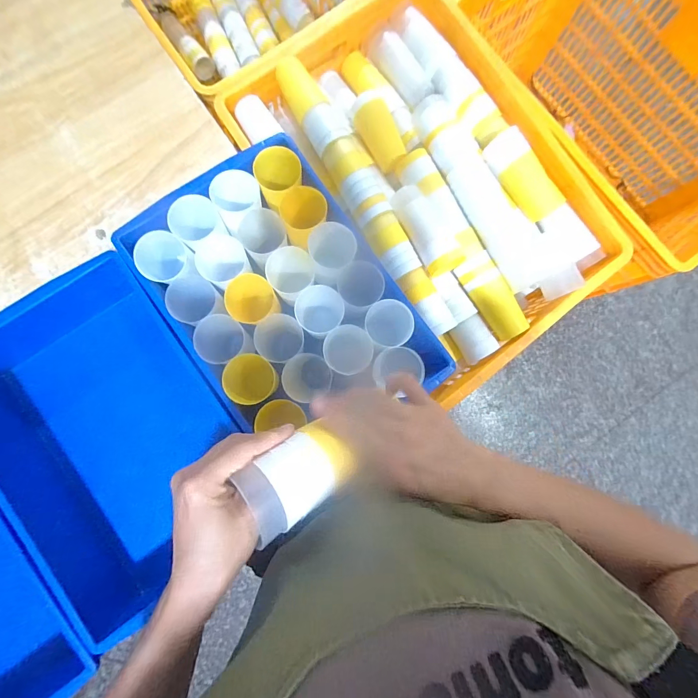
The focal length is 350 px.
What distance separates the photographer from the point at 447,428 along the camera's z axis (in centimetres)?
29.8

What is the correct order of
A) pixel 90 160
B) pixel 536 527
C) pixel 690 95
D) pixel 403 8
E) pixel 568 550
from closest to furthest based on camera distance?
pixel 568 550 < pixel 536 527 < pixel 90 160 < pixel 403 8 < pixel 690 95

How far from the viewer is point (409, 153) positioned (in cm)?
60.2

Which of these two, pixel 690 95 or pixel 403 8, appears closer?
pixel 403 8

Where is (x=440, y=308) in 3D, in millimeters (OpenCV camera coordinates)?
(151, -67, 575)

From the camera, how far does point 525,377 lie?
133.1cm

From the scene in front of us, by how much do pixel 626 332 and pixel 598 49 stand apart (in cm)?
97.7

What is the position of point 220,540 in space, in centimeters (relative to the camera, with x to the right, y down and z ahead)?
(-9.0, 13.3, 24.3)

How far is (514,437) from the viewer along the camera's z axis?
129.7 centimetres

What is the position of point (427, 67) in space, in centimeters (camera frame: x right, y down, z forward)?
(14.5, -52.1, 64.6)

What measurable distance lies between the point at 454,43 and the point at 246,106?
38.8 cm

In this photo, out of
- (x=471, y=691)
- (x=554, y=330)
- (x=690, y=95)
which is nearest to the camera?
(x=471, y=691)

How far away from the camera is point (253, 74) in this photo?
1.919ft

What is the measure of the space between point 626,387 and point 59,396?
5.621 feet

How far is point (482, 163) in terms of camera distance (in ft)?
1.95

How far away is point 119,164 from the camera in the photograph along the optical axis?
21.43 inches

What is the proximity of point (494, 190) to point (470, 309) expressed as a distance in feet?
0.70

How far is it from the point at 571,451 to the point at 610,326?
0.52 metres

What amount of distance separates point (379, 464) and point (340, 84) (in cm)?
68.7

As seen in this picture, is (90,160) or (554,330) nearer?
(90,160)

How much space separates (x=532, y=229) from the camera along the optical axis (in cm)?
61.2

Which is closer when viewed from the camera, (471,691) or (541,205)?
(471,691)

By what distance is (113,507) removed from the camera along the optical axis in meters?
0.51
